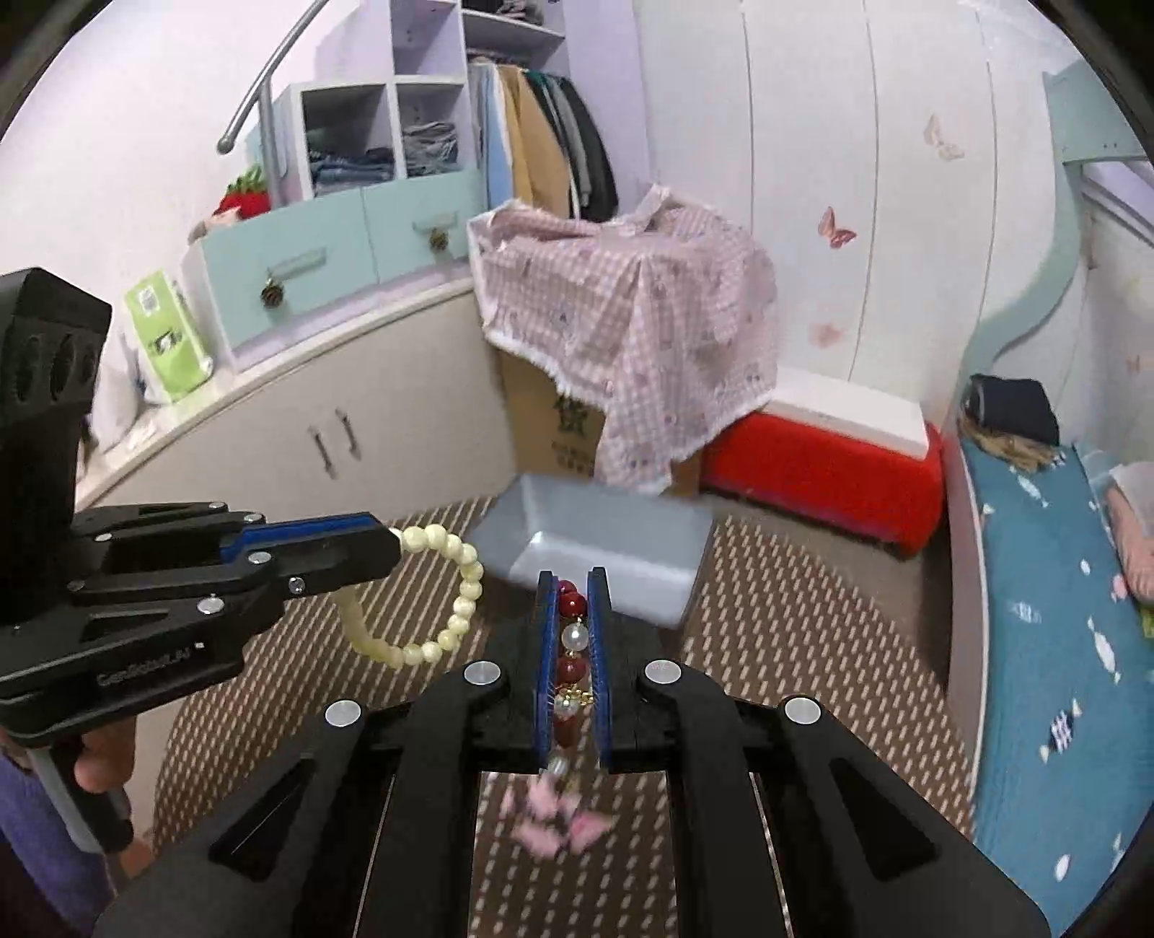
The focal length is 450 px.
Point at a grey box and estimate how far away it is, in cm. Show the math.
Location: (547, 522)
Edges: (488, 511), (698, 570)
Size in pixels = √((698 - 488)² + (570 - 511)²) = 218 px
Real size ≈ 15.6 cm
Depth = focal length × real size / size in pixels = 450 × 15.6 / 218 = 32.2 cm
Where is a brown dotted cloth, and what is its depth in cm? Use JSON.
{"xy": [775, 623], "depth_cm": 27.6}
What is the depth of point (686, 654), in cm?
26.7
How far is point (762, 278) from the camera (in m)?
1.112
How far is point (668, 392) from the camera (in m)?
0.887
